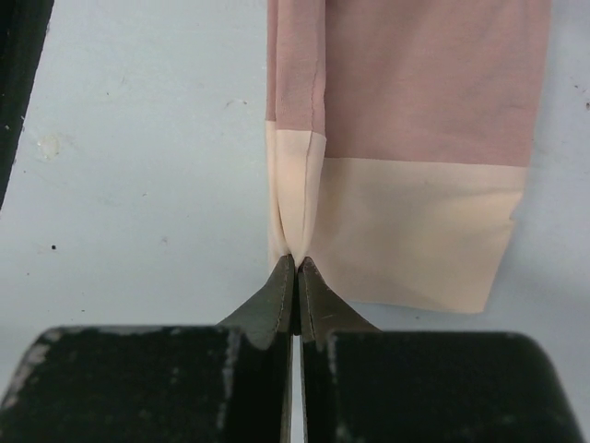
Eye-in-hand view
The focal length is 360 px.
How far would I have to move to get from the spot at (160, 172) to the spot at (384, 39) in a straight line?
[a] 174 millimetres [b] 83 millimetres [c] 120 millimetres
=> c
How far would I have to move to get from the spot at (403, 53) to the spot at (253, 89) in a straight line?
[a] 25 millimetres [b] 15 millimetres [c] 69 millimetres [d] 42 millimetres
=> c
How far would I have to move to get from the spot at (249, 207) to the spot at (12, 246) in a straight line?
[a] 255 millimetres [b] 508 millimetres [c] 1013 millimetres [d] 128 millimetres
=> d
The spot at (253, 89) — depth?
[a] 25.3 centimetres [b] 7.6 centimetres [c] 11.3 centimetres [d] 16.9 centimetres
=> d
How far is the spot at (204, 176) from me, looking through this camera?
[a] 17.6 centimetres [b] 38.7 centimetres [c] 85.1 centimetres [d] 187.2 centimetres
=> a
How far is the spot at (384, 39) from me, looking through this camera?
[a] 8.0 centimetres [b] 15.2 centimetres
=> b
